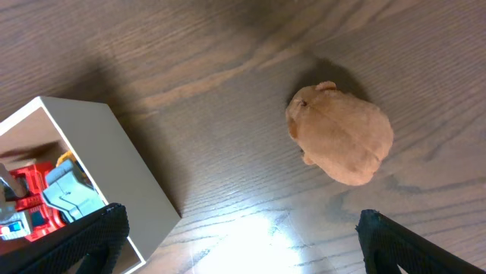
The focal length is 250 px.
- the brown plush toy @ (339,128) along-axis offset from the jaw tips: 5.4 inches
